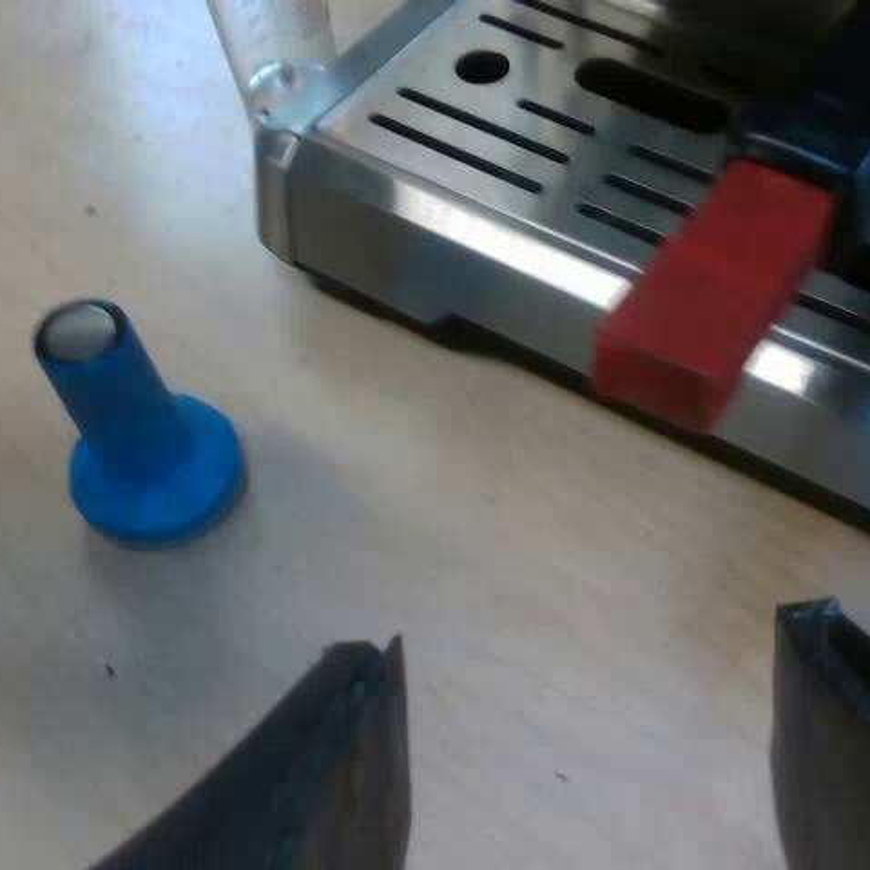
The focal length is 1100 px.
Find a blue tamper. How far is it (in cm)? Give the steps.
Position in the image: (136, 444)
Opposite edges: (113, 302), (174, 541)
Apparent span = sqrt((174 - 113)**2 + (541 - 302)**2) = 247 px
True span ~ 7.3 cm
Distance from the camera = focal length * true span / apparent span = 1100 * 7.3 / 247 = 32.5 cm
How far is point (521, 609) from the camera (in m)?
0.321
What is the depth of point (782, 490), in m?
0.343
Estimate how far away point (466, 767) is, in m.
0.294
